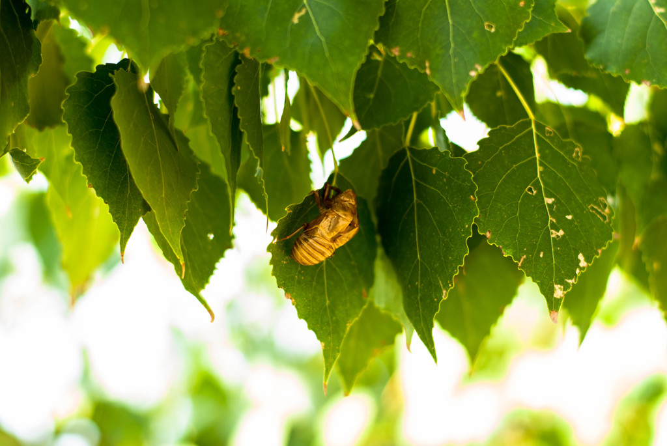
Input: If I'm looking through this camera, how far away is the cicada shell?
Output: 0.249 meters
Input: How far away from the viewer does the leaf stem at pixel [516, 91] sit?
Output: 0.292 meters
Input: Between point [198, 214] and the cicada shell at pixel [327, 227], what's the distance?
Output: 0.047 meters
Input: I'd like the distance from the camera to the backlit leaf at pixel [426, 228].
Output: 0.251 meters
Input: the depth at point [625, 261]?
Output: 0.345 meters
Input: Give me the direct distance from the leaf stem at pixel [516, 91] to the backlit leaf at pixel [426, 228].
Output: 0.070 meters
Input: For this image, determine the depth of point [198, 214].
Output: 0.272 meters
